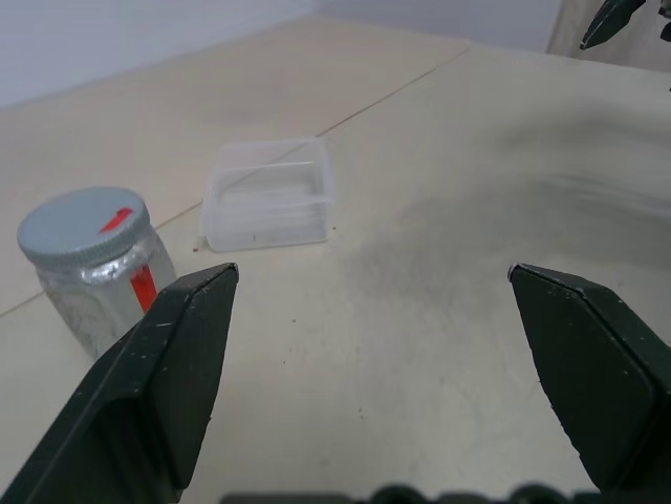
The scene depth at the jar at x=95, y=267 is eighteen centimetres.
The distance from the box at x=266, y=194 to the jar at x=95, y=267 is nineteen centimetres.
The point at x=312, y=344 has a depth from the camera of twenty-four centimetres.
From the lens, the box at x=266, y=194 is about thirty-five centimetres away.
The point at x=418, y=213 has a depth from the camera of thirty-three centimetres.
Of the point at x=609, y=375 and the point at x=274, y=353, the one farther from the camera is the point at x=274, y=353.
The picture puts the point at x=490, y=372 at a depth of twenty-three centimetres.
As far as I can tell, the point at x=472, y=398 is twenty-two centimetres from the camera.
